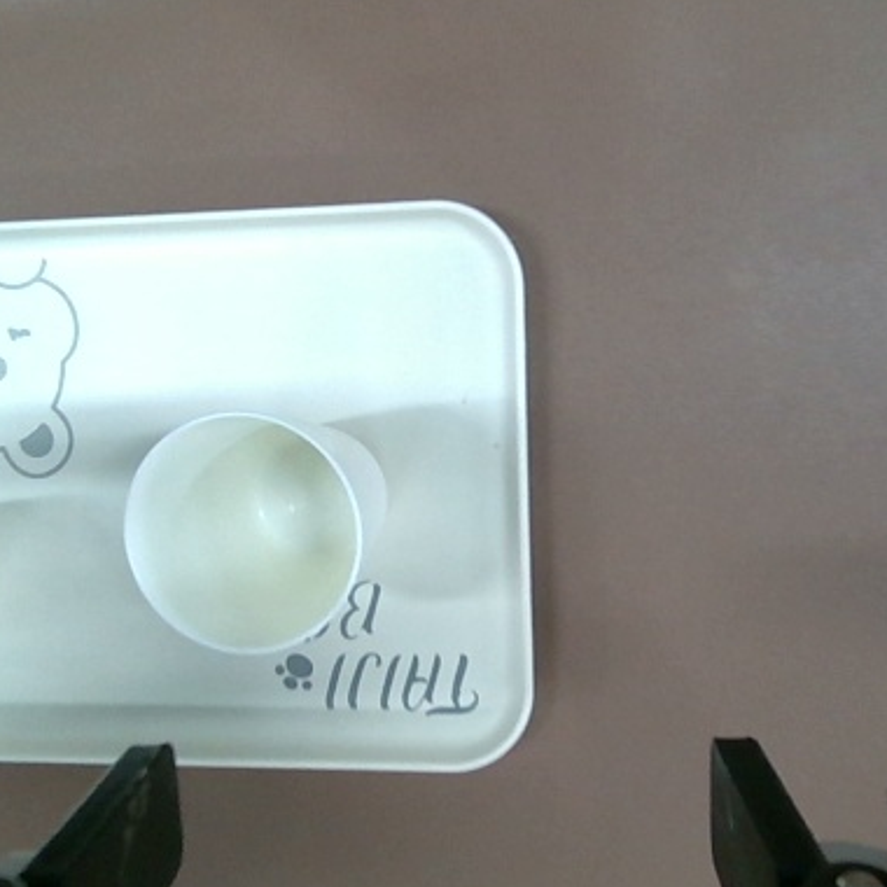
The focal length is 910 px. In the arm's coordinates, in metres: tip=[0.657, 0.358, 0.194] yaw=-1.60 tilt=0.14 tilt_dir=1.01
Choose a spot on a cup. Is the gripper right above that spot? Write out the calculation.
Cup: at (255, 510)
Going straight down, the gripper lands at: (530, 558)
Gap right in the picture ≈ -0.111 m
Gap up in the picture ≈ 0.018 m
Picture right, in the arm's axes = (cos(yaw), sin(yaw)) = (cos(-1.60), sin(-1.60)) = (-0.029, -1.000)
Picture up, in the arm's axes = (-sin(yaw), cos(yaw)) = (1.000, -0.029)
Move = gap right · picture right + gap up · picture up = -0.111 · (-0.029, -1.000) + 0.018 · (1.000, -0.029) = (0.021, 0.110) m
Target = tip + move = (0.657, 0.358) + (0.021, 0.110) = (0.678, 0.468) m
Length of the move = √(0.021² + 0.110²) = 0.112 m
Lined up (within 0.02 m)? 0.112 ≥ 0.02, so no
